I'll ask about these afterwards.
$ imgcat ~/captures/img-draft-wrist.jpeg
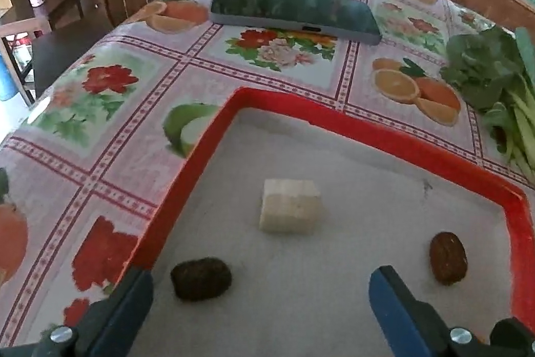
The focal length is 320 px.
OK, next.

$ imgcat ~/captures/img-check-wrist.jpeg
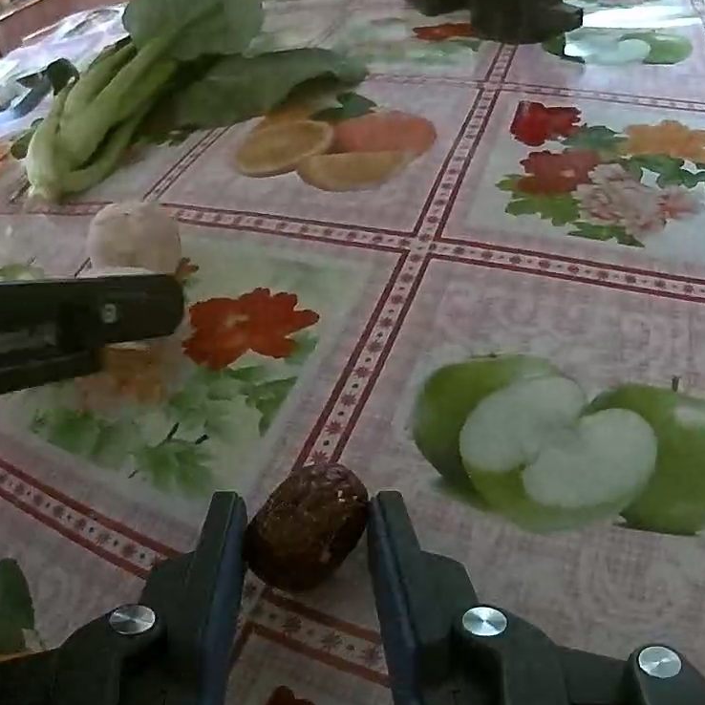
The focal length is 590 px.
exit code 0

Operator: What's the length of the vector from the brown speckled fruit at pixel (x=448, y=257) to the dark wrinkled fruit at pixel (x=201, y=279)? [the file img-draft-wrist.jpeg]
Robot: 12.5 cm.
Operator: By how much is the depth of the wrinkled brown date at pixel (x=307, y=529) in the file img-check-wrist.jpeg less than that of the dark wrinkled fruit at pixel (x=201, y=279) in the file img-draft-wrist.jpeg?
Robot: 2.0 cm.
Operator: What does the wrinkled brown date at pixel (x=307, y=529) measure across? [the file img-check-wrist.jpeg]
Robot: 2.0 cm.
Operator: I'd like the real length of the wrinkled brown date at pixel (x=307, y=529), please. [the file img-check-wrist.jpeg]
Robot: 2.9 cm.
